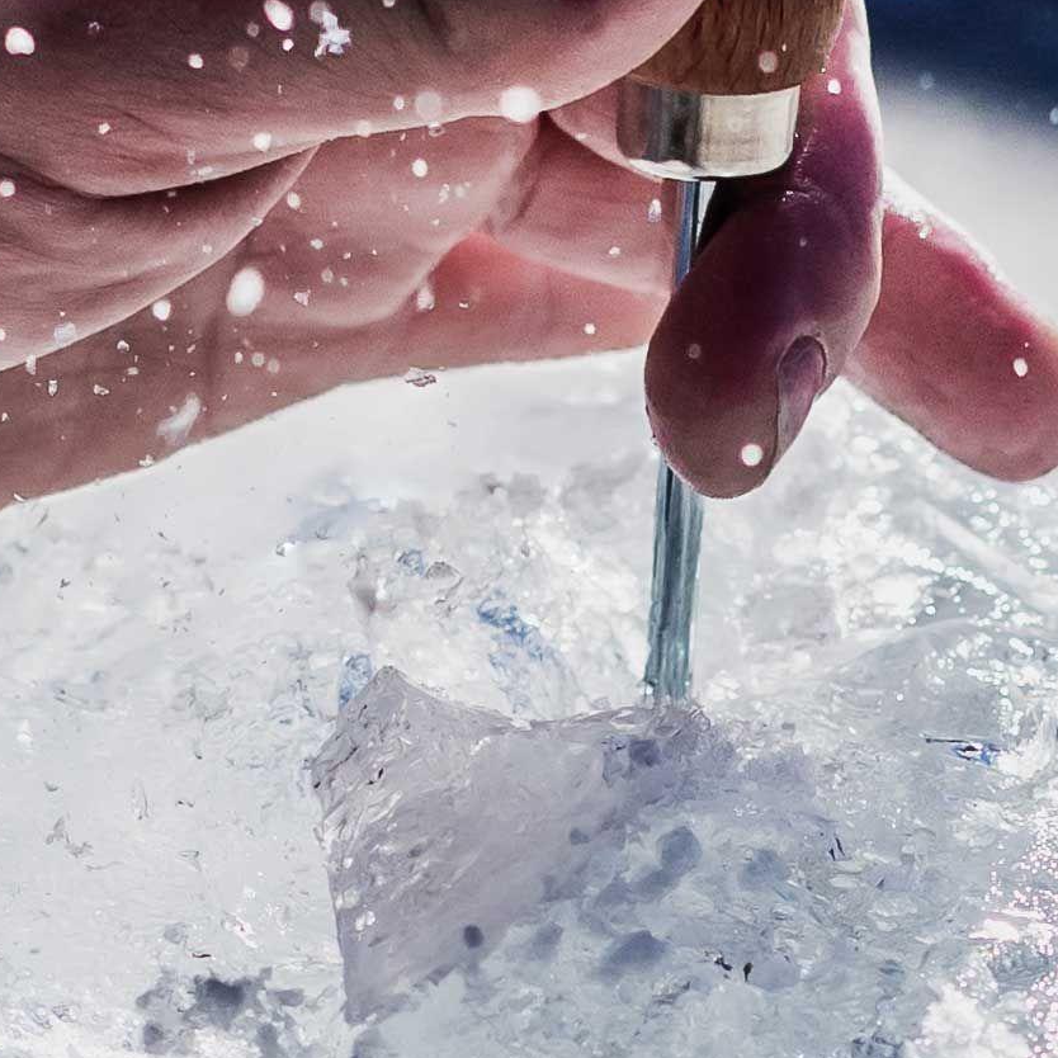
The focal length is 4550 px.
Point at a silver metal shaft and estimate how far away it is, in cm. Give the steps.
Location: (675, 511)
Endpoints: (669, 695), (698, 184)
Apparent size = sqrt((698 - 669)^2 + (695 - 184)^2) = 512 px
Actual size ≈ 5.2 cm
Distance from the camera = focal length * actual size / apparent size = 4550 * 5.2 / 512 = 46.2 cm
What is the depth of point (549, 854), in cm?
41.9
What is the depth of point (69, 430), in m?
0.553
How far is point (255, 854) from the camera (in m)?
0.438
